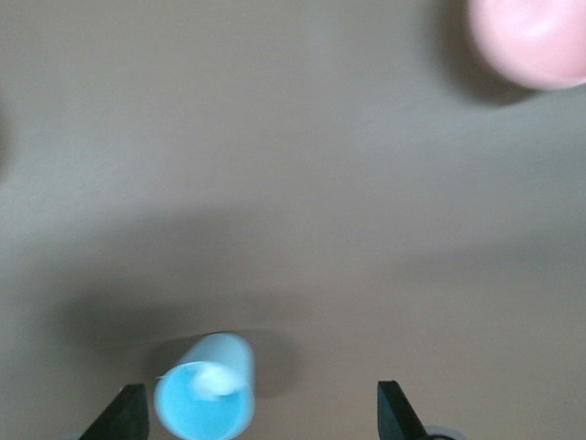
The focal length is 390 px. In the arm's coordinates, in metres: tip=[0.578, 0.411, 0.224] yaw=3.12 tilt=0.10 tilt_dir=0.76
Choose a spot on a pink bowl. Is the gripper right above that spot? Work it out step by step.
Pink bowl: at (545, 45)
Spot straight below the gripper: (294, 260)
Gap right in the picture ≈ 0.216 m
Gap up in the picture ≈ 0.191 m
Picture right, in the arm's axes = (cos(yaw), sin(yaw)) = (cos(3.12), sin(3.12)) = (-1.000, 0.022)
Picture up, in the arm's axes = (-sin(yaw), cos(yaw)) = (-0.022, -1.000)
Move = gap right · picture right + gap up · picture up = 0.216 · (-1.000, 0.022) + 0.191 · (-0.022, -1.000) = (-0.220, -0.186) m
Target = tip + move = (0.578, 0.411) + (-0.220, -0.186) = (0.358, 0.225) m
Length of the move = √((-0.220)² + (-0.186)²) = 0.288 m
Lined up (within 0.02 m)? 0.288 ≥ 0.02, so no
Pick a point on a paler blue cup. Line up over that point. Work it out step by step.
Paler blue cup: at (203, 402)
Spot straight below the gripper: (294, 260)
Gap right in the picture ≈ -0.084 m
Gap up in the picture ≈ -0.123 m
Picture right, in the arm's axes = (cos(yaw), sin(yaw)) = (cos(3.12), sin(3.12)) = (-1.000, 0.022)
Picture up, in the arm's axes = (-sin(yaw), cos(yaw)) = (-0.022, -1.000)
Move = gap right · picture right + gap up · picture up = -0.084 · (-1.000, 0.022) + (-0.123) · (-0.022, -1.000) = (0.087, 0.121) m
Target = tip + move = (0.578, 0.411) + (0.087, 0.121) = (0.665, 0.532) m
Length of the move = √(0.087² + 0.121²) = 0.149 m
Lined up before moving (within 0.02 m)? 0.149 ≥ 0.02, so no
